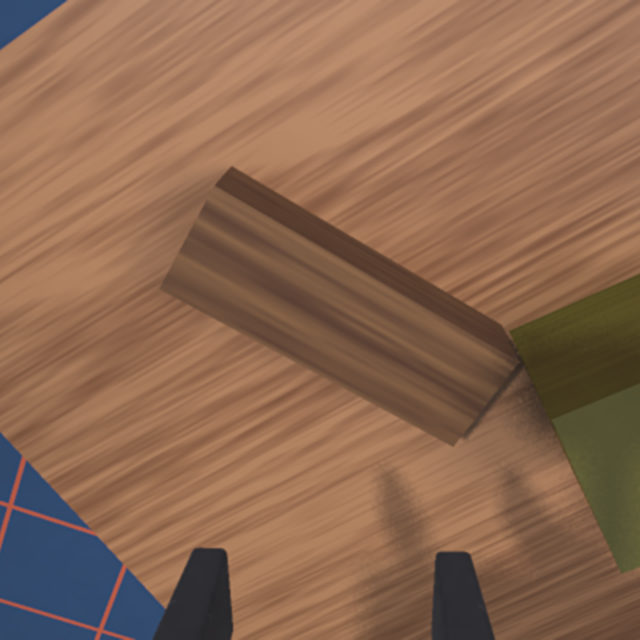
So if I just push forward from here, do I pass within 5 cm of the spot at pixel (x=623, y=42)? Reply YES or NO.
NO
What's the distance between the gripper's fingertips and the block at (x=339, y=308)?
Approximately 10.3 cm
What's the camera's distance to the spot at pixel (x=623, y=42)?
Approximately 21.8 cm
